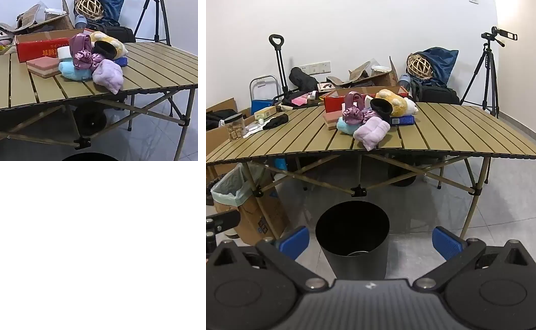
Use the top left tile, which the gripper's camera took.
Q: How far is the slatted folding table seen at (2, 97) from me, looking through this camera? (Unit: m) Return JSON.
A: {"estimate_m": 0.425}
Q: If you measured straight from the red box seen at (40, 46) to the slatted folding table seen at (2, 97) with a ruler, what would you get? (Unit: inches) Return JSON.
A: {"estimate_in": 12.4}
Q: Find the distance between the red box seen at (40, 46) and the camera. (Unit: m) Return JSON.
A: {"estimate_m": 0.699}
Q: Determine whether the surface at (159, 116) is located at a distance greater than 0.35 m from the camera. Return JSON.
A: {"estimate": true}
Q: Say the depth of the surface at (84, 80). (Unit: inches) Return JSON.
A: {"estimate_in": 20.3}
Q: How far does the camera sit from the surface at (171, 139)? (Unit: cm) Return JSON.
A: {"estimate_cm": 111.1}
